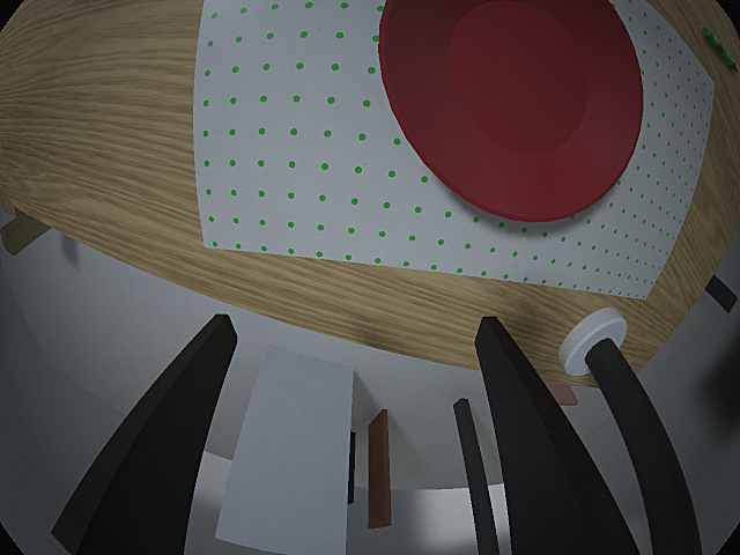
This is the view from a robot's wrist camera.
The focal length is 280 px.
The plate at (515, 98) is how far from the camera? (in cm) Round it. 12cm or so.
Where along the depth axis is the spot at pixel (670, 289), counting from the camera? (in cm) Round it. Roughly 20cm.
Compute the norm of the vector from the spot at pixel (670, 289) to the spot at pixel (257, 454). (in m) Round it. Close to 1.46m.
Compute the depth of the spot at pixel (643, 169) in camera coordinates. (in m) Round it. Its depth is about 0.13m.
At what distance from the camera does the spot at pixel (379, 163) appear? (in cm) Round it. The depth is 15cm.
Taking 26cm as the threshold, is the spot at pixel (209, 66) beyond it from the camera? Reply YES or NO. NO
